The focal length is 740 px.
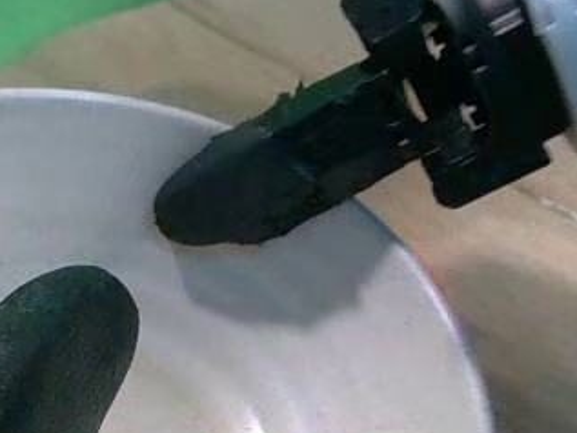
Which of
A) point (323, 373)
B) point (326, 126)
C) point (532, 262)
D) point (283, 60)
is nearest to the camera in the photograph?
point (326, 126)

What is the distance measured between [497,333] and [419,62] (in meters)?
0.128

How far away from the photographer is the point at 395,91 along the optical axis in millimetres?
161

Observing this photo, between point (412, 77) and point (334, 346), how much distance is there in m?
0.074

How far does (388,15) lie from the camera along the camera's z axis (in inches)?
6.03

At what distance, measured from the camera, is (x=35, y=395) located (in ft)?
0.235

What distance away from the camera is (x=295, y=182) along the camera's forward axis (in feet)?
0.559

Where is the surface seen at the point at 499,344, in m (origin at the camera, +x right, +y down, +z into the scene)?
(0.072, 0.044, 0.249)

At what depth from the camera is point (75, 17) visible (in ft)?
1.357

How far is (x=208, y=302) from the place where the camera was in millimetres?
203

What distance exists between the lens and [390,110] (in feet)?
0.532

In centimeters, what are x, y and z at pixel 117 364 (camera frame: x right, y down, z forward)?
(-2.3, 2.0, 9.9)

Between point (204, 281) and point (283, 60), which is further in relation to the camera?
point (283, 60)

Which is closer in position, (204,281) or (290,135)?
(290,135)

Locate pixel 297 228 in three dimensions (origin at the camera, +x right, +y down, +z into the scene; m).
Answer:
(0.002, 0.004, 0.195)

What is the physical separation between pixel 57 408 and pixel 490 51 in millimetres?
107

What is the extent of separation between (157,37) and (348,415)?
0.289 meters

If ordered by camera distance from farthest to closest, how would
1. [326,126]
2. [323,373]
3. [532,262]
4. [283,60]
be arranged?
1. [283,60]
2. [532,262]
3. [323,373]
4. [326,126]

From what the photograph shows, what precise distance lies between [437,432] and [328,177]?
0.066 meters

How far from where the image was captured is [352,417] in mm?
189

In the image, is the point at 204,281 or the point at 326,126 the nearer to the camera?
the point at 326,126

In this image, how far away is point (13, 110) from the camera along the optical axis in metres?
0.177
